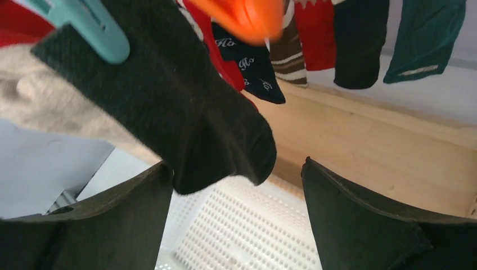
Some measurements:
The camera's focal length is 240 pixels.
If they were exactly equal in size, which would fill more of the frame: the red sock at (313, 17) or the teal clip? The teal clip
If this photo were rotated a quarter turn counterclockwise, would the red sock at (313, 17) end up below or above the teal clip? Above
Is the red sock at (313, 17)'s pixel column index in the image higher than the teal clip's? Yes
